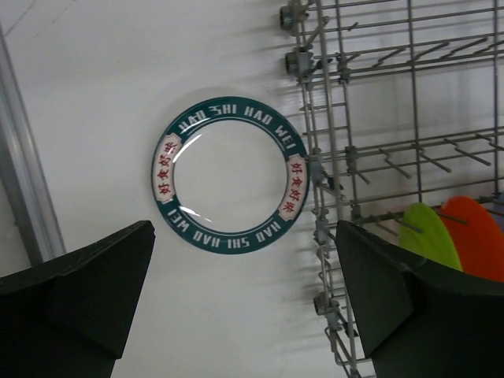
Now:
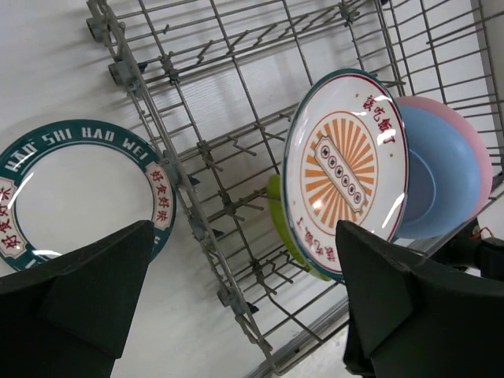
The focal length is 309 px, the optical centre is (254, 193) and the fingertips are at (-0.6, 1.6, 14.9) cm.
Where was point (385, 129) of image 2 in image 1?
out of view
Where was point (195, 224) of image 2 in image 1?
[322, 226]
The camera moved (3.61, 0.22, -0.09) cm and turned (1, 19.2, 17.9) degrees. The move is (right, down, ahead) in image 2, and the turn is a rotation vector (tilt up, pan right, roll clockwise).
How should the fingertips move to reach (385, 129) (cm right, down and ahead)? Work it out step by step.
Same point in image 1: out of view, so can't triangulate
Depth ~ 31.1 cm
Right of the camera = (x - centre x) * depth / focal length = (385 - 254) * 31.1 / 309 = 13.2 cm
Down from the camera = (y - centre y) * depth / focal length = (129 - 193) * 31.1 / 309 = -6.4 cm
From the fingertips = (right, down, depth) - fingertips = (13.2, -6.4, 31.1) - (-0.6, 1.6, 14.9) = (13.8, -8.0, 16.2) cm
If I closed now, would that point be between the fingertips? no
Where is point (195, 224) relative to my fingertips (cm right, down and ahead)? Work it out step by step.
Same point in image 1: (322, 226)
Lens distortion: small
Corrected for the turn = (322, 226) rotated by (-1, -19.2, -17.9) degrees = (226, 225)
Disparity in x = 226 - 195 = 31 px
Pixels from centre = 226 - 254 = -28 px
Depth = (focal length * move right - pixels from centre * move ahead) / disparity = (309 * 3.61 - (-28) * (-0.09)) / 31 = (1115.49 - 2.52) / 31 = 1112.97 / 31 = 35.9 cm
Right of the camera = (x - centre x) * depth / focal length = (195 - 254) * 35.9 / 309 = -6.9 cm
Down from the camera = (y - centre y) * depth / focal length = (224 - 193) * 35.9 / 309 = 3.6 cm
From the fingertips = (right, down, depth) - fingertips = (-6.9, 3.6, 35.9) - (-0.6, 1.6, 14.9) = (-6.3, 2.0, 21.0) cm
If I closed now, would that point be between the fingertips? no
